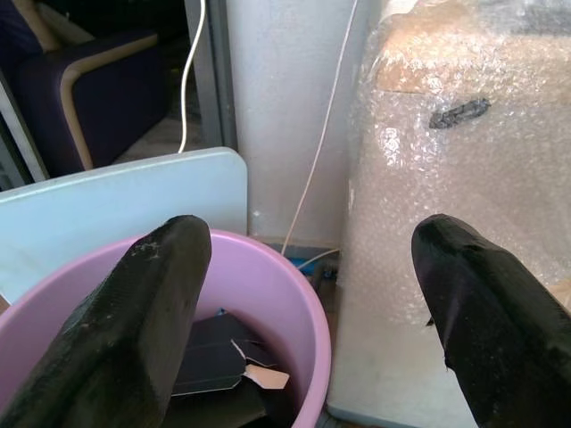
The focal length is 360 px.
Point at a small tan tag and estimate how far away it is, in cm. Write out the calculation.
Location: (264, 375)
Endpoints: (245, 373), (286, 383)
Apparent size = √((286 - 245)² + (383 - 373)²) = 42 px
Real size ≈ 4.6 cm
Depth = focal length · real size / apparent size = 360 · 4.6 / 42 = 39.4 cm
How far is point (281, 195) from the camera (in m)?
1.027
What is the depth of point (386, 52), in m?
0.326
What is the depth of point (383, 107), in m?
0.345
